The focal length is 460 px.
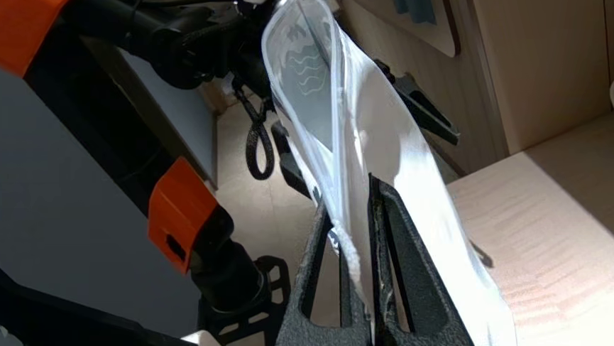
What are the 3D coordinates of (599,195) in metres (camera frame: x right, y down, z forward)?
(0.288, 0.022, 0.440)

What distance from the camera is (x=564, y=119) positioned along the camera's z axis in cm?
52.4

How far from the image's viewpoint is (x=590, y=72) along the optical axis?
1.638 ft

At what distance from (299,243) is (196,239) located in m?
1.358

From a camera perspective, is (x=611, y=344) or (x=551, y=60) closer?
(x=611, y=344)

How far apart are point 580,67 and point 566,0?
0.076 metres

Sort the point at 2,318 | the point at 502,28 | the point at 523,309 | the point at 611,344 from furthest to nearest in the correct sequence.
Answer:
the point at 502,28
the point at 523,309
the point at 611,344
the point at 2,318

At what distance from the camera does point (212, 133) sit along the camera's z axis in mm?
3301

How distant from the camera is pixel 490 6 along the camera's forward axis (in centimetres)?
45.5

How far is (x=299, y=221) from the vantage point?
6.733ft

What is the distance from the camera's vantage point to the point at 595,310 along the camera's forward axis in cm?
35.2

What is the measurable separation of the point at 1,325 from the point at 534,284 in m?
0.406

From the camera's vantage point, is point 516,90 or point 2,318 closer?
point 2,318

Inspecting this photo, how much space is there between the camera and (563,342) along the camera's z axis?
0.343m

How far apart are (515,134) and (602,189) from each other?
0.117m

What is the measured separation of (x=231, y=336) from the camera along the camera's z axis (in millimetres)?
653

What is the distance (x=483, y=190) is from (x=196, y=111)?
2940 millimetres

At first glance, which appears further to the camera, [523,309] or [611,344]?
[523,309]

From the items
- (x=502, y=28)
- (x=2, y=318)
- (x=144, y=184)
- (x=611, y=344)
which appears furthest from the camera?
(x=144, y=184)

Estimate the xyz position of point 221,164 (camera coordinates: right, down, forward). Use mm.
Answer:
(-561, -53, 3002)

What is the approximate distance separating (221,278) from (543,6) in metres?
0.507

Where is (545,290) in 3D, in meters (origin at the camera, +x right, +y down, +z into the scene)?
(0.208, 0.102, 0.386)

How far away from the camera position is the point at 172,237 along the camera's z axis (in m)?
0.581
